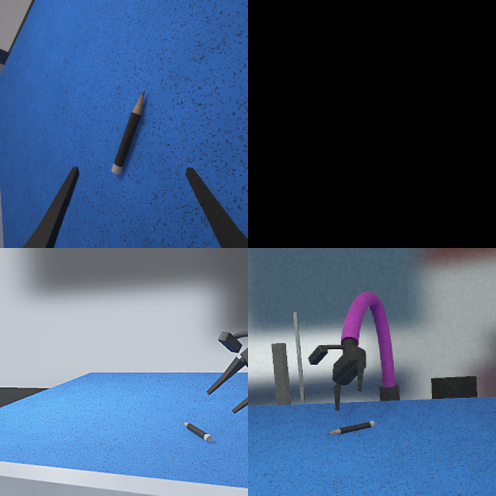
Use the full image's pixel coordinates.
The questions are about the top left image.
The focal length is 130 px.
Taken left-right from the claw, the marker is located two millimetres left.
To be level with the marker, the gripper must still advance seventy-two millimetres.
